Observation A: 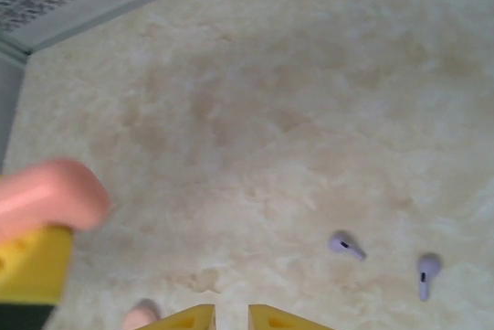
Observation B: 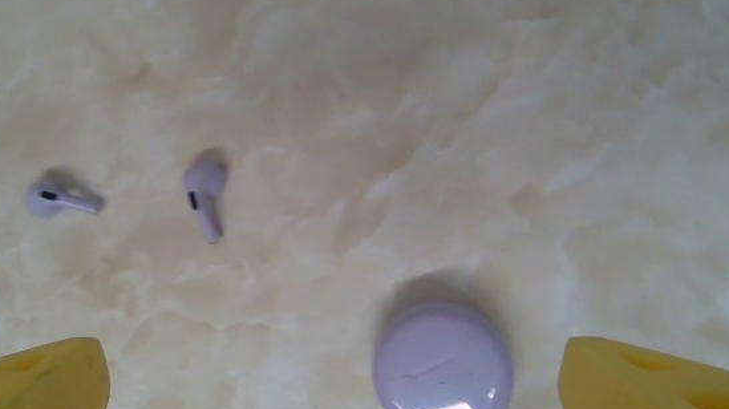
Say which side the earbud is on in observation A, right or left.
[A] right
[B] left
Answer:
A
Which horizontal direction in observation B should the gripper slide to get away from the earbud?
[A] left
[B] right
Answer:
B
